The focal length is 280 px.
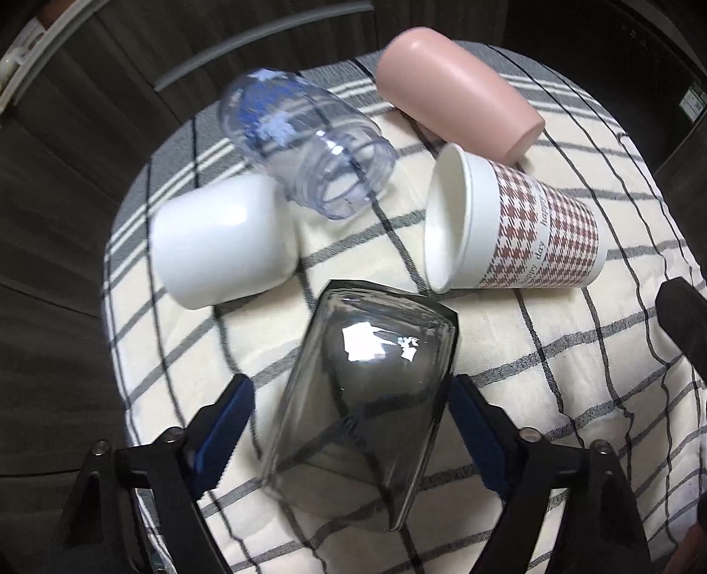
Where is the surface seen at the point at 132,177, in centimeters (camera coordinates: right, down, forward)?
(-73.1, -37.9, 68.2)

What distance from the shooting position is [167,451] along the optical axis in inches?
2.25

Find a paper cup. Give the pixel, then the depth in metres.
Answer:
(515, 234), 0.100 metres

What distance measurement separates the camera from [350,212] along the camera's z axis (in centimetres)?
16.7

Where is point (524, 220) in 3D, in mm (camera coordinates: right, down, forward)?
(70, -28, 99)

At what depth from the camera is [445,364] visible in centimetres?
9.8

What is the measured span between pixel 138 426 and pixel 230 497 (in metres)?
0.095

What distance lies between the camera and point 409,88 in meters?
0.151

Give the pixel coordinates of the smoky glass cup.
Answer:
(363, 404)

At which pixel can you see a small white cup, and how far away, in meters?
(219, 242), 0.118 meters

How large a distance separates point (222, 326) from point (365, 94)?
0.227m

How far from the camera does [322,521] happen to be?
12.3 cm

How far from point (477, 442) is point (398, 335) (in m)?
0.048

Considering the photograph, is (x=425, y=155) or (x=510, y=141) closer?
(x=510, y=141)

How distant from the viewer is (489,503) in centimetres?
11.4

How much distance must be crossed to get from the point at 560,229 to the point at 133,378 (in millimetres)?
290

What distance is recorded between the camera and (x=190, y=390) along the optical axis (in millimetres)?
157

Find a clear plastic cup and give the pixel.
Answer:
(306, 141)

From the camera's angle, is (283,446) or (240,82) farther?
(240,82)

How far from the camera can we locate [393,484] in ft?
0.288

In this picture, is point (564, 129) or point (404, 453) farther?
point (564, 129)
